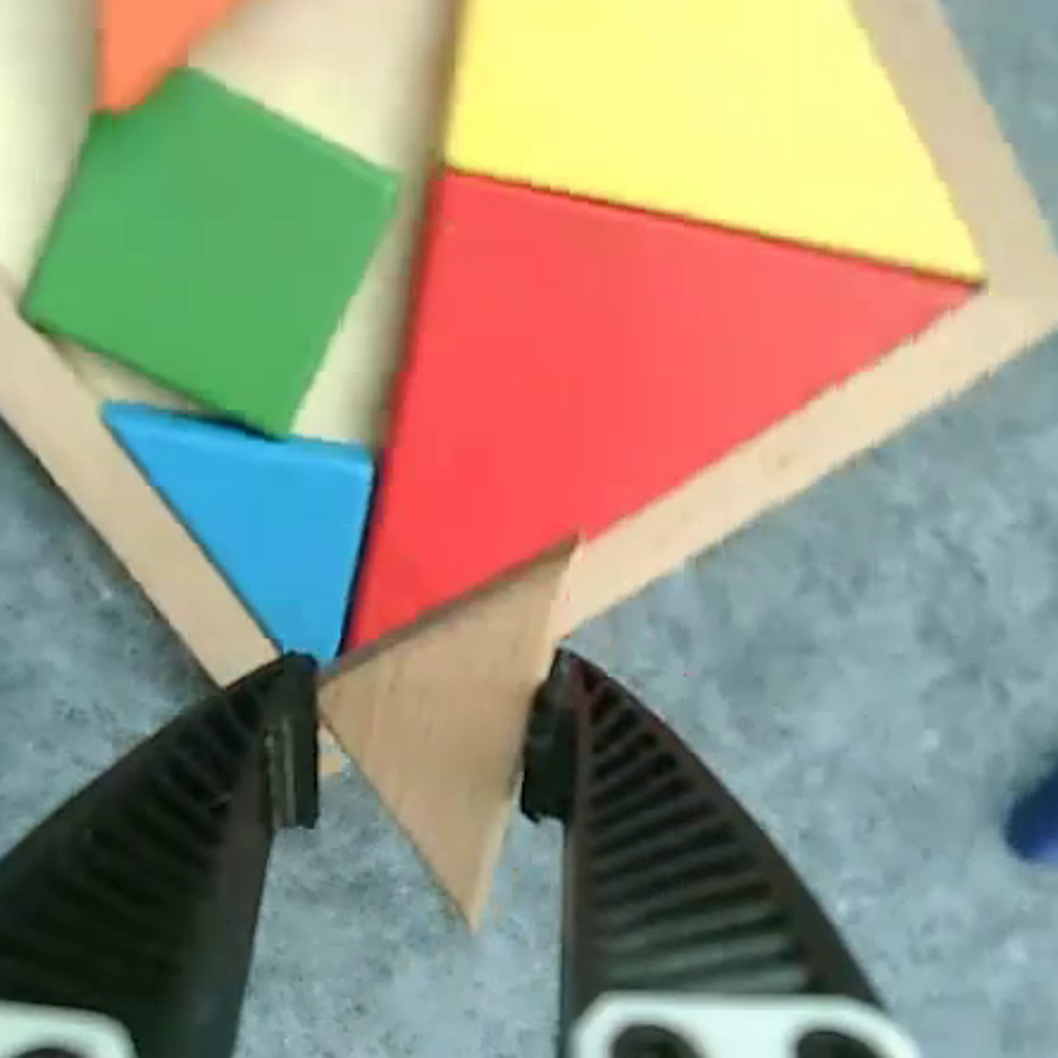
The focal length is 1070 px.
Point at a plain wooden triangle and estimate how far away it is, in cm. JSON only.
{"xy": [430, 706], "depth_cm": 11.6}
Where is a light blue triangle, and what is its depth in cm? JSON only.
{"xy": [275, 508], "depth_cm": 13.6}
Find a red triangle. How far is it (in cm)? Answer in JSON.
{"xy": [599, 344], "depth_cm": 13.2}
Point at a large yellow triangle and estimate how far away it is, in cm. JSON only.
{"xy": [673, 63], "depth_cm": 12.4}
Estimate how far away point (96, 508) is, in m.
0.135
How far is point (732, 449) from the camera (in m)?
0.138
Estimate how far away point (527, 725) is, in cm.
11.5
